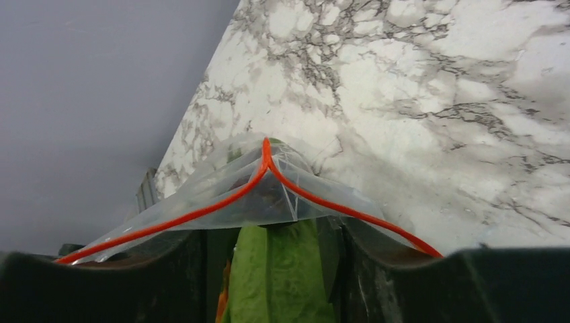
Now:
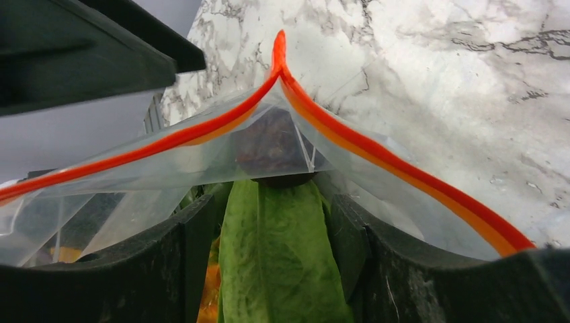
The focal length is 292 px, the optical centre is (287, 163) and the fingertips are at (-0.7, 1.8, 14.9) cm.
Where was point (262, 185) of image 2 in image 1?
[268, 228]
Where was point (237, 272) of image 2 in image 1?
[245, 303]
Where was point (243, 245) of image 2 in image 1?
[251, 280]
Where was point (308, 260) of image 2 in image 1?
[305, 292]
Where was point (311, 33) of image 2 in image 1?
[294, 111]
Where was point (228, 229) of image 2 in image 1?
[238, 264]
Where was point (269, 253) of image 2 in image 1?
[274, 288]
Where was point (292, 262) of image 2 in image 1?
[293, 298]
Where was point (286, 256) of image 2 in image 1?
[288, 292]
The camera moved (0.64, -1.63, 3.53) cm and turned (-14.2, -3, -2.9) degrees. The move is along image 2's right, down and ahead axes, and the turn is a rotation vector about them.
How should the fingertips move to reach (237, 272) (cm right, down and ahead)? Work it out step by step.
Match in image 1: (245, 303)
Lens distortion: small
With the camera's turn undone = (245, 303) rotated by (14.2, 3, 2.9) degrees = (259, 220)
Shift in y = 220 - 272 = -52 px
Pixels from centre = 220 - 163 = 57 px
Depth = (focal length * move down - pixels from centre * move ahead) / shift = (292 * (-1.63) - 57 * 3.53) / (-52) = (-475.96 - 201.21) / (-52) = -677.17 / (-52) = 13.0 cm
Right of the camera = (x - centre x) * depth / focal length = (237 - 287) * 13.0 / 292 = -2.2 cm
Down from the camera = (y - centre y) * depth / focal length = (272 - 163) * 13.0 / 292 = 4.9 cm
From the fingertips = (right, down, depth) - fingertips = (-2.2, 4.9, 13.0) - (-0.7, 1.8, 14.9) = (-1.5, 3.1, -1.9) cm
Would the fingertips close on that exact spot? maybe
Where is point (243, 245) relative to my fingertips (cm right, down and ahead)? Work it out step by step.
Match in image 1: (251, 280)
Lens distortion: small
With the camera's turn undone = (251, 280) rotated by (14.2, 3, 2.9) degrees = (265, 200)
Shift in y = 200 - 245 = -45 px
Pixels from centre = 200 - 163 = 37 px
Depth = (focal length * move down - pixels from centre * move ahead) / shift = (292 * (-1.63) - 37 * 3.53) / (-45) = (-475.96 - 130.61) / (-45) = -606.57 / (-45) = 13.5 cm
Right of the camera = (x - centre x) * depth / focal length = (243 - 287) * 13.5 / 292 = -2.0 cm
Down from the camera = (y - centre y) * depth / focal length = (245 - 163) * 13.5 / 292 = 3.8 cm
From the fingertips = (right, down, depth) - fingertips = (-2.0, 3.8, 13.5) - (-0.7, 1.8, 14.9) = (-1.3, 2.0, -1.4) cm
Would the fingertips close on that exact spot? yes
